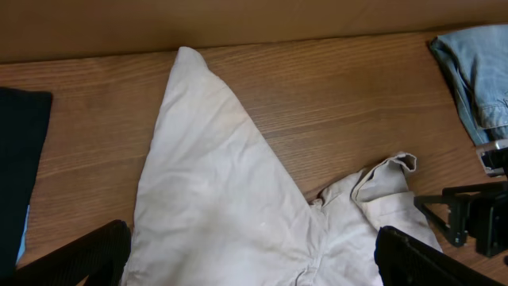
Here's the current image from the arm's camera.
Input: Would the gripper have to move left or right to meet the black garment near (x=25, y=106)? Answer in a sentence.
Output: To line up with the black garment near (x=25, y=106), the gripper must shift left.
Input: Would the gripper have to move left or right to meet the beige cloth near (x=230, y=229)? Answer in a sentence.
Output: To line up with the beige cloth near (x=230, y=229), the gripper must shift left.
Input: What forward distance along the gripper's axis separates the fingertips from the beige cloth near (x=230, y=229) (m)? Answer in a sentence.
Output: Projected onto the approach axis, the distance from the fingertips to the beige cloth near (x=230, y=229) comes to 0.212 meters.
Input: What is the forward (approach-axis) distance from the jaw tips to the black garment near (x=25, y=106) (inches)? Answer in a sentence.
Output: Only counting the approach direction, the black garment near (x=25, y=106) is forward of the fingertip plane by 10.3 inches.
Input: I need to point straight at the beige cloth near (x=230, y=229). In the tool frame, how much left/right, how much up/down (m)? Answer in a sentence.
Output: The in-plane displacement from the gripper axis to the beige cloth near (x=230, y=229) amounts to 0.036 meters left and 0.206 meters down.
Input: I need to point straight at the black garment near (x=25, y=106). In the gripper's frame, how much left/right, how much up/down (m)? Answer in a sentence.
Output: The sideways and vertical offset from the gripper's axis to the black garment near (x=25, y=106) is 0.312 meters left and 0.035 meters down.
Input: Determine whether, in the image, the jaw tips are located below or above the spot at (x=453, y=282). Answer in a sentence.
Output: In the image, the jaw tips are above the spot at (x=453, y=282).
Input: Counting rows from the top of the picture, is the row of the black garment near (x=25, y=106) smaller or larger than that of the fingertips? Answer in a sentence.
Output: The row number is smaller for the black garment near (x=25, y=106).
